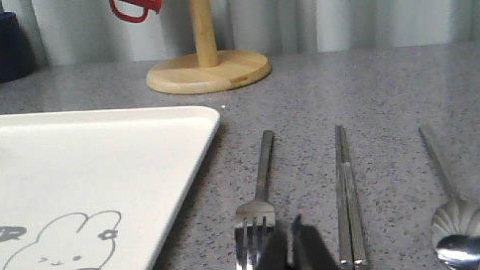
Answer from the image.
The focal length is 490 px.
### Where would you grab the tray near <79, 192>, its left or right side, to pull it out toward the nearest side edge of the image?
Left

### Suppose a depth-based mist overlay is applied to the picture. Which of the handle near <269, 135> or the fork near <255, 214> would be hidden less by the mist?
The fork

